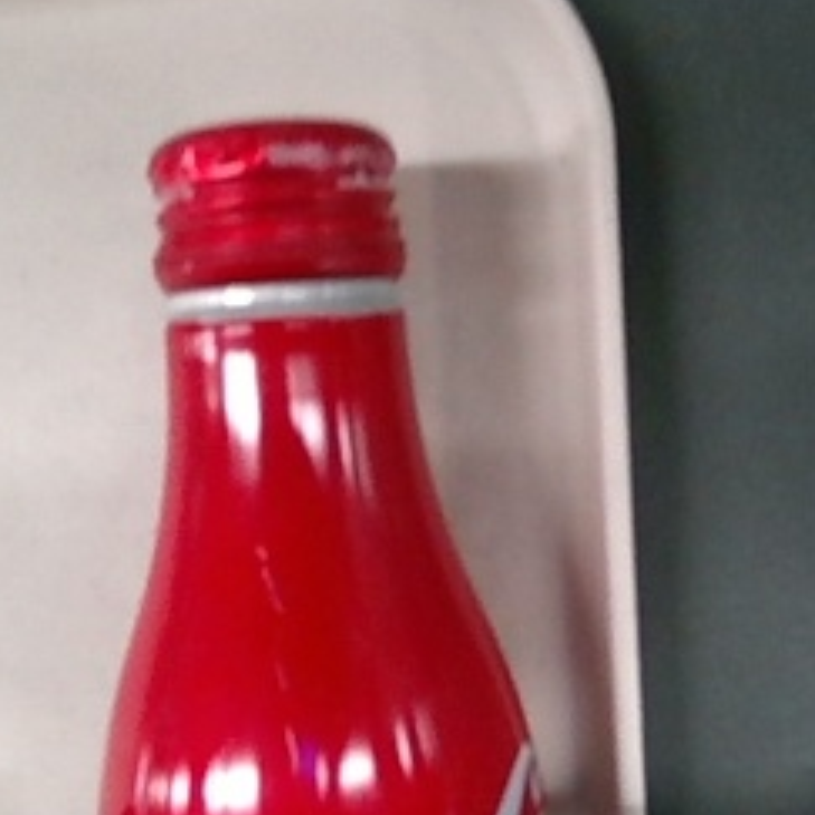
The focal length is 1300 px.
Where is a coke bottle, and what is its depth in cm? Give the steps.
Location: (320, 752)
Edge pixels: (119, 688), (504, 662)
Span in the image = √((504 - 119)² + (688 - 662)²) = 386 px
Actual span ≈ 4.4 cm
Distance = focal length × actual span / span in the image = 1300 × 4.4 / 386 = 14.8 cm
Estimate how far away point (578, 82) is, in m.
0.169
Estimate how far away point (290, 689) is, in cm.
13.7
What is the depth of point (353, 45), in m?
0.177
